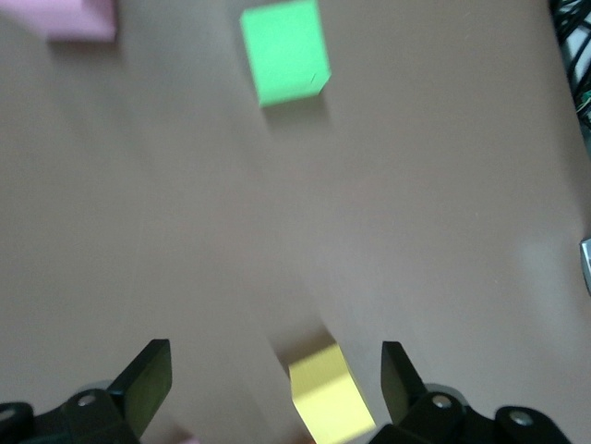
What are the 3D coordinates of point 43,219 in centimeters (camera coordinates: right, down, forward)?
(-24.8, -0.6, 34.6)

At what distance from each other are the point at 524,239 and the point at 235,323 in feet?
1.080

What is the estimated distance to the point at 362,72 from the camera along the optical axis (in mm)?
350

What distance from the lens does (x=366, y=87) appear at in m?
0.353

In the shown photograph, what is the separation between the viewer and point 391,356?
0.444 ft

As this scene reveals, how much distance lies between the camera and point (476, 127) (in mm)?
368

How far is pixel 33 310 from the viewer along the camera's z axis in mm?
359

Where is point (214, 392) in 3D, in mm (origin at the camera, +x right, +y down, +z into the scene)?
(-92, 183, 390)

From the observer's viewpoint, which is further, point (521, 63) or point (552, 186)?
point (552, 186)

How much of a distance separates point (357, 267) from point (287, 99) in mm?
186

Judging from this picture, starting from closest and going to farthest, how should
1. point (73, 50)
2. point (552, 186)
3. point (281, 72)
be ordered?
1. point (281, 72)
2. point (73, 50)
3. point (552, 186)

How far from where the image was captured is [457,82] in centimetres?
35.9

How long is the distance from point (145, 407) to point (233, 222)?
0.245m

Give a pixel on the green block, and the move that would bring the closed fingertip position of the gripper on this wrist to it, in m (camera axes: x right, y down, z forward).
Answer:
(284, 52), offset (-0.001, -0.202, 0.122)

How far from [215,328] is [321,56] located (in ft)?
0.927

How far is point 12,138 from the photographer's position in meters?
0.332

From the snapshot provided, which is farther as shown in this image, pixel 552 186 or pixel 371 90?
pixel 552 186

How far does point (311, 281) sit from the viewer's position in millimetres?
380
